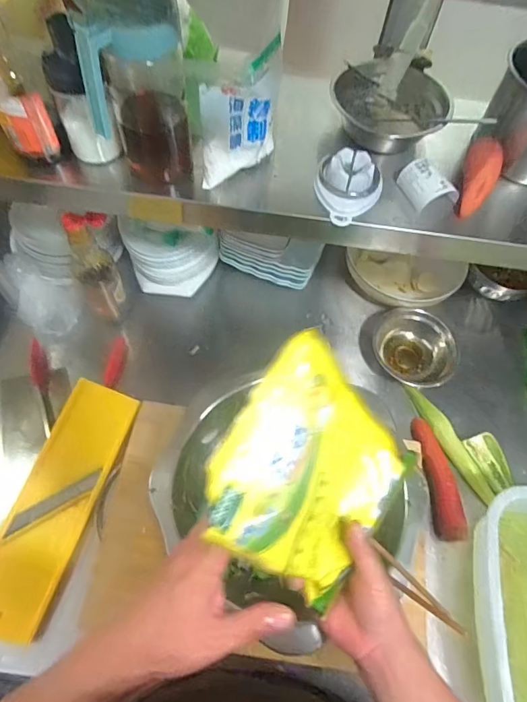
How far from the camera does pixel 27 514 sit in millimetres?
597

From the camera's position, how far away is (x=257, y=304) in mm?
877

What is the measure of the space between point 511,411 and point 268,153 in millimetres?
617

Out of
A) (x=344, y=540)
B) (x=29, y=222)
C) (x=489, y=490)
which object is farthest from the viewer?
(x=29, y=222)

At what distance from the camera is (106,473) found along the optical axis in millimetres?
657

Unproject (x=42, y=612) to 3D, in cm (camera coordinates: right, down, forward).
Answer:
(-29.4, 34.9, 57.7)

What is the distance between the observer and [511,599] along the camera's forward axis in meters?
0.592

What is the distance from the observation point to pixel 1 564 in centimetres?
56.4

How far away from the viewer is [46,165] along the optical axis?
532 mm

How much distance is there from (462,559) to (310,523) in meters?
0.420

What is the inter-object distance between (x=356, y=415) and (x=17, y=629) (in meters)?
0.530

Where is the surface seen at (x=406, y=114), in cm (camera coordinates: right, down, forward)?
(18.6, -30.9, 56.6)

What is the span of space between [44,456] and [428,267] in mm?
733

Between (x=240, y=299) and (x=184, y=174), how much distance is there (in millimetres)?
378

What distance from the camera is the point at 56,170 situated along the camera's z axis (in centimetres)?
53.8

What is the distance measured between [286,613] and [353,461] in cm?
13.8

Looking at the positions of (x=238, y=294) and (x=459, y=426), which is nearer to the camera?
(x=459, y=426)

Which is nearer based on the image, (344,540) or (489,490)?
(344,540)

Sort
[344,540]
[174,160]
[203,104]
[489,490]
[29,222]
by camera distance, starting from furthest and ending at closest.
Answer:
[29,222]
[489,490]
[174,160]
[203,104]
[344,540]

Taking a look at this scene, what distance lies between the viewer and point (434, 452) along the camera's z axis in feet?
2.259

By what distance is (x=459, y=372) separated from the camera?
0.801 meters

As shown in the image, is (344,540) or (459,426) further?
(459,426)

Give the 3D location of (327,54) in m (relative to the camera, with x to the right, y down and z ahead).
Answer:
(0.103, -0.473, 0.690)
